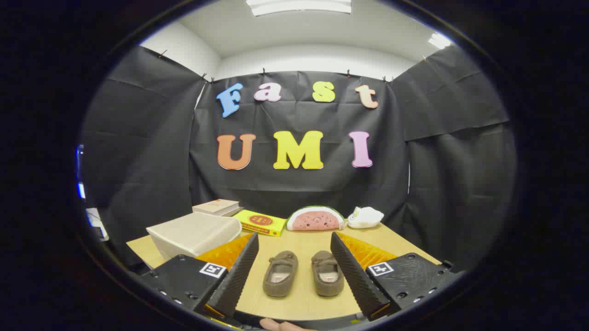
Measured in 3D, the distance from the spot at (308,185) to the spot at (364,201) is 17.8 inches.
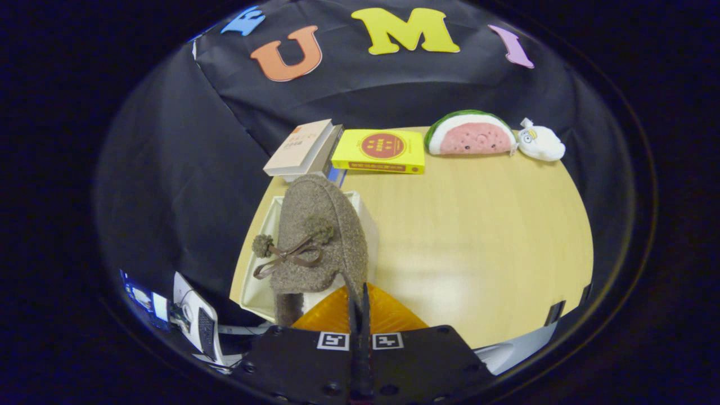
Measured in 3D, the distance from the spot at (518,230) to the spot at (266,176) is 47.1 inches.
